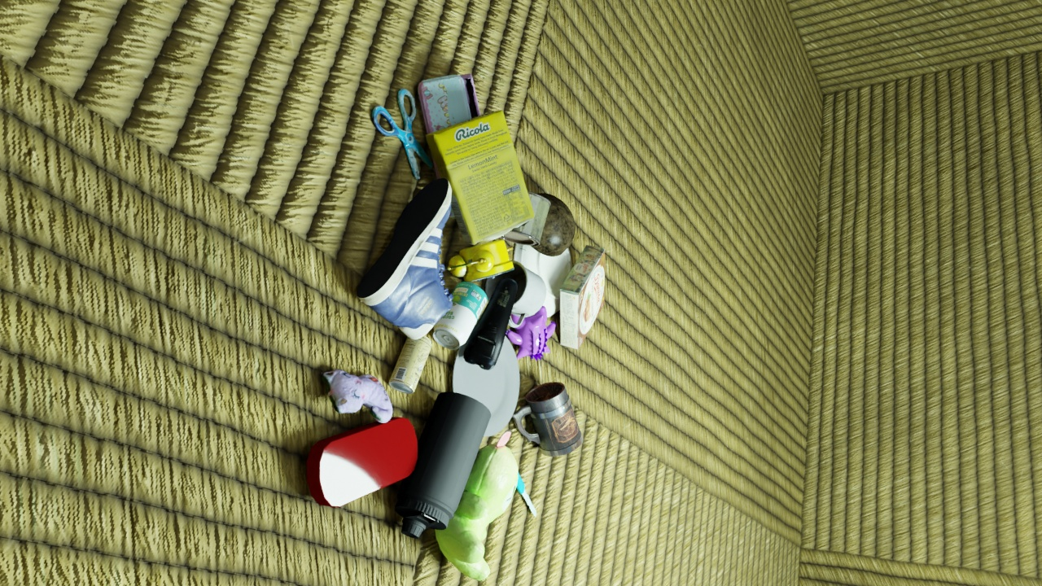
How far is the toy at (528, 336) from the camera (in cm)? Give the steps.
Endpoints: (517, 350), (556, 323)
Physical size ≈ 8.2 cm
Size in pixels = sqrt((556 - 517)^2 + (350 - 323)^2) = 47 px
Focal length ≈ 750 px
Depth = focal length * physical size / size in pixels = 750 * 8.2 / 47 = 130.9 cm
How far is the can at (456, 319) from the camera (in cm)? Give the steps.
Endpoints: (476, 284), (442, 346)
Physical size ≈ 11.0 cm
Size in pixels = sqrt((476 - 442)^2 + (346 - 284)^2) = 71 px
Depth = focal length * physical size / size in pixels = 750 * 11.0 / 71 = 116.2 cm
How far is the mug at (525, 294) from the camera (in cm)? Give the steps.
Endpoints: (490, 297), (530, 269)
Physical size ≈ 8.2 cm
Size in pixels = sqrt((530 - 490)^2 + (297 - 269)^2) = 49 px
Depth = focal length * physical size / size in pixels = 750 * 8.2 / 49 = 125.5 cm
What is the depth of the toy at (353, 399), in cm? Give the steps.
Endpoints: (323, 373), (391, 418)
Physical size ≈ 10.6 cm
Size in pixels = sqrt((391 - 323)^2 + (418 - 373)^2) = 82 px
Depth = focal length * physical size / size in pixels = 750 * 10.6 / 82 = 97.0 cm
